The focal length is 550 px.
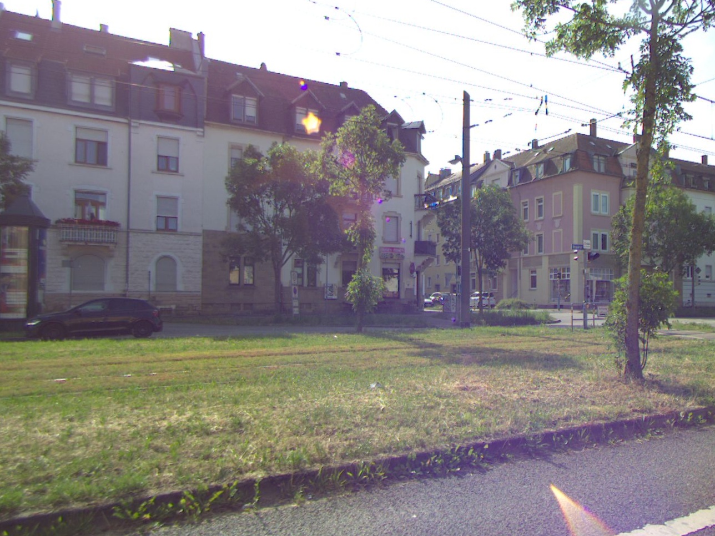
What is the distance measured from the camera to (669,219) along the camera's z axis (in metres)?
37.4

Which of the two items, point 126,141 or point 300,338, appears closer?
point 300,338

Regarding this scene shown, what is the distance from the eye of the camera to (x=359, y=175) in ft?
58.3

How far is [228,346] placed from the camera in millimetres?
12110

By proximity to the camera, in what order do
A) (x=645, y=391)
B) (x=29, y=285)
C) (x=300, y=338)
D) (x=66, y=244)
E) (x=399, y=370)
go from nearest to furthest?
(x=645, y=391), (x=399, y=370), (x=300, y=338), (x=29, y=285), (x=66, y=244)

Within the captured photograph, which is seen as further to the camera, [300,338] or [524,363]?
[300,338]

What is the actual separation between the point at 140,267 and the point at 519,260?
36.4 meters

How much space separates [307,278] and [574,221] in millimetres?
24602

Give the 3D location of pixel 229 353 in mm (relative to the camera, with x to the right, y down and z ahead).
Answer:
(-2454, 1609, 11095)

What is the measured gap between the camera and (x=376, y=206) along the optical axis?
1604 inches

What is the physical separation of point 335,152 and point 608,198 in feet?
134

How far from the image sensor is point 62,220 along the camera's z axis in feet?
107

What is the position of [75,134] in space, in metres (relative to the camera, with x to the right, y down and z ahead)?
(-15.95, -7.33, 33.99)

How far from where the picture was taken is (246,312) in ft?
107

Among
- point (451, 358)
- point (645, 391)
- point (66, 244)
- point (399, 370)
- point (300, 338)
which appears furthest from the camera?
point (66, 244)

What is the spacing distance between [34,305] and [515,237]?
24.4 metres

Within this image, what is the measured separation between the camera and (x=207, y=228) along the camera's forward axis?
36108 millimetres

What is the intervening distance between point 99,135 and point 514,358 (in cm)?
3180

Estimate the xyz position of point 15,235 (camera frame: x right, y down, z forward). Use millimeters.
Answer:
(-12920, -1178, 22888)

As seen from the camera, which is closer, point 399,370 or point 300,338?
point 399,370

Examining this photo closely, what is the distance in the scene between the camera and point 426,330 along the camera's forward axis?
16122 mm

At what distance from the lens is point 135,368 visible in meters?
9.12

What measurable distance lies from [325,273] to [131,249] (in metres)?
12.0
